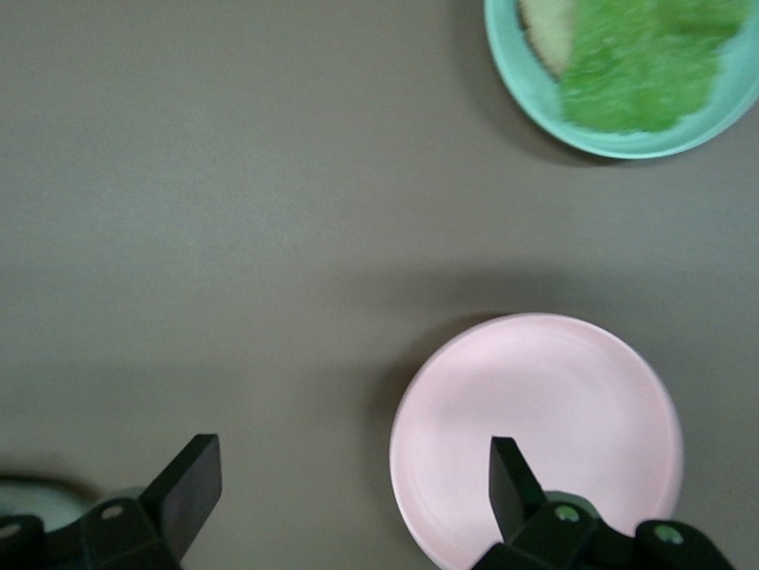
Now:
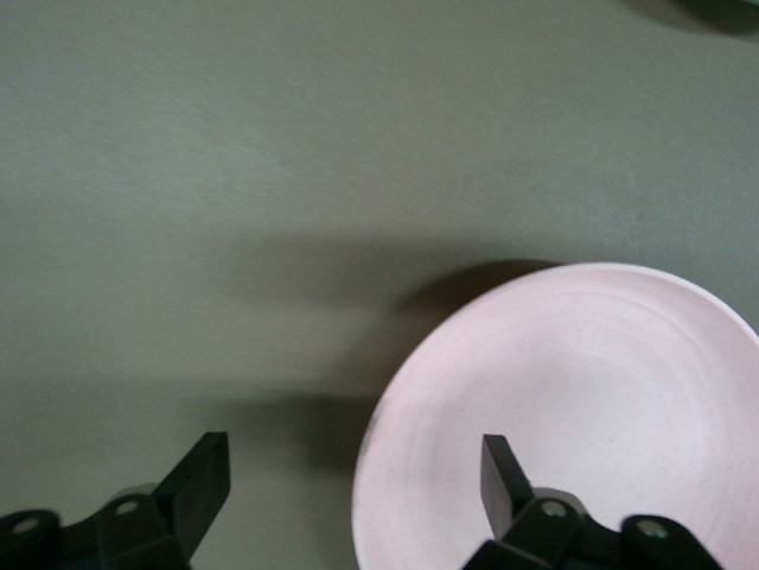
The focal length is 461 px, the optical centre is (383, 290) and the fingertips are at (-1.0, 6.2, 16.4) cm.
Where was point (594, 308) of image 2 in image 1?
[539, 339]
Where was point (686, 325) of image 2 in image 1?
[600, 351]
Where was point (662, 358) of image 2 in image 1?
[588, 371]
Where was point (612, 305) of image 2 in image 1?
[550, 338]
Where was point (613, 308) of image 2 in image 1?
[551, 340]
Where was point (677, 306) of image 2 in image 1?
[592, 339]
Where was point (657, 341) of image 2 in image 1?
[584, 361]
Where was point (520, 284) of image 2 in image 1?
[489, 324]
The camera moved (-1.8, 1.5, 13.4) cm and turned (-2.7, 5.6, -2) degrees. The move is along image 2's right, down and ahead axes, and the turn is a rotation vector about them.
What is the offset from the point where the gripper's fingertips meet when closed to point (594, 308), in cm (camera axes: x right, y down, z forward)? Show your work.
In image 1: (539, 339)
Lens distortion: small
With the camera's turn undone = (539, 339) rotated by (2.7, -5.6, 2) degrees = (488, 321)
Disparity in x = 488 - 594 = -106 px
Pixels from centre = 488 - 383 = 105 px
Depth = (focal length × move right - pixels from centre × move ahead) / disparity = (461 × (-1.8) - 105 × 13.4) / (-106) = (-829.8 - 1407) / (-106) = -2236.8 / (-106) = 21.1 cm
Right of the camera = (x - centre x) × depth / focal length = (594 - 383) × 21.1 / 461 = 9.7 cm
Down from the camera = (y - centre y) × depth / focal length = (308 - 290) × 21.1 / 461 = 0.8 cm
Offset = (right, down, depth) - fingertips = (9.7, 0.8, 21.1) - (-1.0, 6.2, 16.4) = (10.7, -5.4, 4.7) cm
If I closed now, would that point be between the fingertips? no
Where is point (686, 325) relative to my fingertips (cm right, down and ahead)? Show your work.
In image 1: (600, 351)
Lens distortion: small
With the camera's turn undone = (600, 351) rotated by (2.7, -5.6, 2) degrees = (544, 333)
Disparity in x = 544 - 686 = -142 px
Pixels from centre = 544 - 383 = 161 px
Depth = (focal length × move right - pixels from centre × move ahead) / disparity = (461 × (-1.8) - 161 × 13.4) / (-142) = (-829.8 - 2157.4) / (-142) = -2987.2 / (-142) = 21.0 cm
Right of the camera ≈ 13.9 cm
Down from the camera ≈ 1.7 cm
Offset = (right, down, depth) - fingertips = (13.9, 1.7, 21.0) - (-1.0, 6.2, 16.4) = (14.9, -4.5, 4.6) cm
If I closed now, would that point be between the fingertips? no
